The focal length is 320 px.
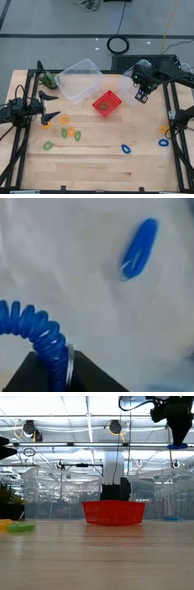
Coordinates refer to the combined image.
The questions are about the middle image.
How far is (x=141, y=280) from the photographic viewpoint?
0.376 m

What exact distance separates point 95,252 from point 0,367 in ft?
0.528

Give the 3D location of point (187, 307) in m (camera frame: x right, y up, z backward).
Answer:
(0.103, -0.016, -0.404)

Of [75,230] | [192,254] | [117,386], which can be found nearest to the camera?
[117,386]

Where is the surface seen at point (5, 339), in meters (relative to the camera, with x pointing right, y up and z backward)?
(-0.096, -0.047, -0.322)

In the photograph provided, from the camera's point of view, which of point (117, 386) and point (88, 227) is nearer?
point (117, 386)

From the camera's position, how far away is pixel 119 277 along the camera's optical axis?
0.364m

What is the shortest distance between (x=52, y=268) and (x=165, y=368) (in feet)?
0.611

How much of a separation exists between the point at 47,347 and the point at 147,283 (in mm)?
292

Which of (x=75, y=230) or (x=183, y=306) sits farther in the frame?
(x=183, y=306)

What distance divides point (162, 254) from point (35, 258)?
5.73 inches

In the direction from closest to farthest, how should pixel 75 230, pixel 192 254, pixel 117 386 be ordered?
1. pixel 117 386
2. pixel 75 230
3. pixel 192 254

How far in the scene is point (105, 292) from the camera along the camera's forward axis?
36.0 cm

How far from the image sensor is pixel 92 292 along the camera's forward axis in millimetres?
353

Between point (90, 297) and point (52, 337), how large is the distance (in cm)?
25.5

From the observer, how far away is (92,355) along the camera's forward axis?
1.191ft

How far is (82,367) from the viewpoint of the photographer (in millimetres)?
92

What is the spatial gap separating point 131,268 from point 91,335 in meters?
0.085

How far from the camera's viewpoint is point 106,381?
0.083 meters

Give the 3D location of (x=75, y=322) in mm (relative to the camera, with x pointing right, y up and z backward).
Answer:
(-24, -30, -350)

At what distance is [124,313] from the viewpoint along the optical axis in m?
0.372

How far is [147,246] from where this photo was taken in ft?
1.199

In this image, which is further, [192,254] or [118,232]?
[192,254]
